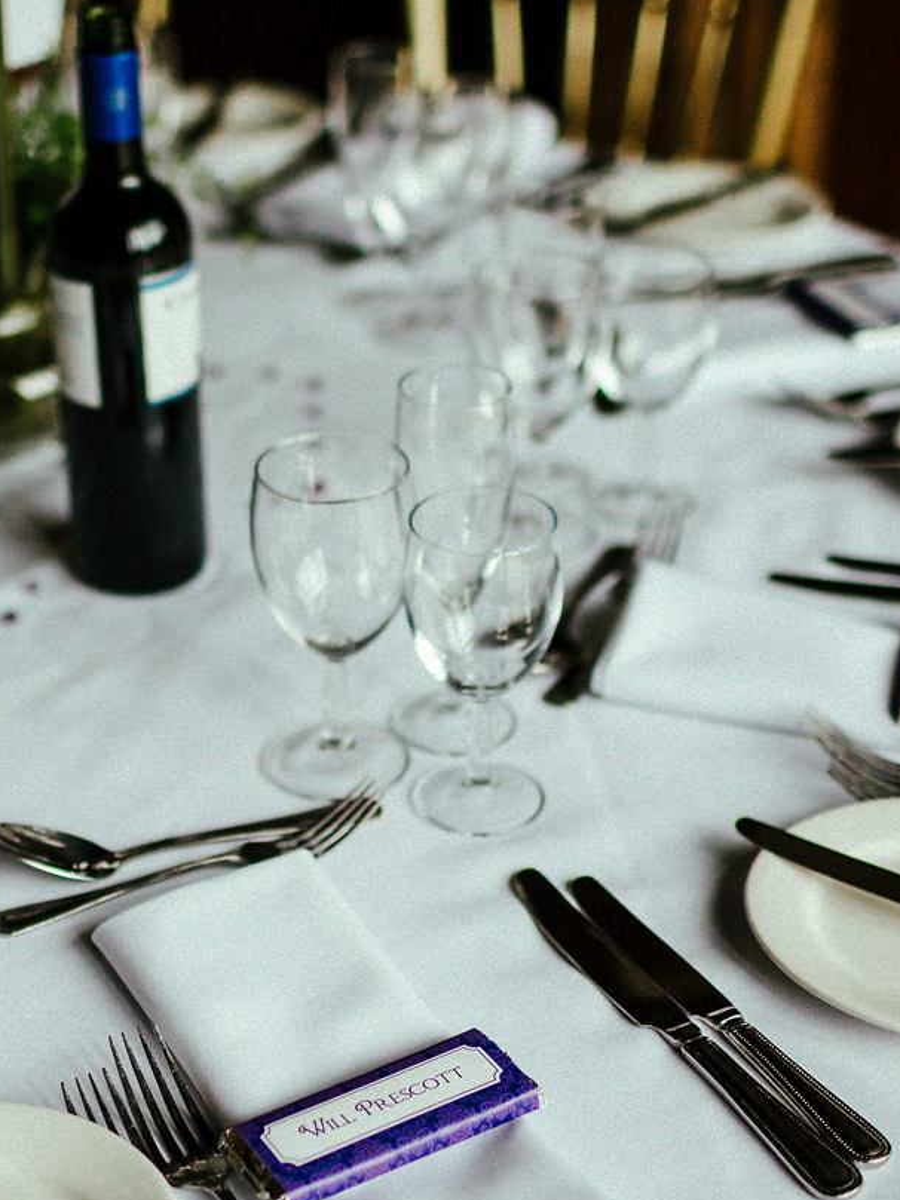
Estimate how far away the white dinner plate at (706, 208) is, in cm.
191.3
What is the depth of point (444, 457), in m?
1.31
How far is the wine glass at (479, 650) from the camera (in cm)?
101.7
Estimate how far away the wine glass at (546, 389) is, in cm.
140.3
